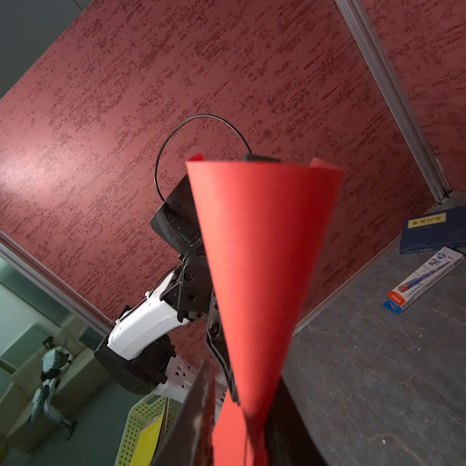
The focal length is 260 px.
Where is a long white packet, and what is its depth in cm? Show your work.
Pixel: (424, 280)
Opposite edges: (387, 308), (456, 251)
Apparent size = sqrt((456 - 387)**2 + (308 - 251)**2) = 89 px
Physical size ~ 20.5 cm
Depth = focal length * physical size / apparent size = 260 * 20.5 / 89 = 59.9 cm
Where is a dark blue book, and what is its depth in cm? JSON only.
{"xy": [444, 228], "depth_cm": 69.1}
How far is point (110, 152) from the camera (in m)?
0.651
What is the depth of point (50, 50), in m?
0.573
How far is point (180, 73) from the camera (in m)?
0.624
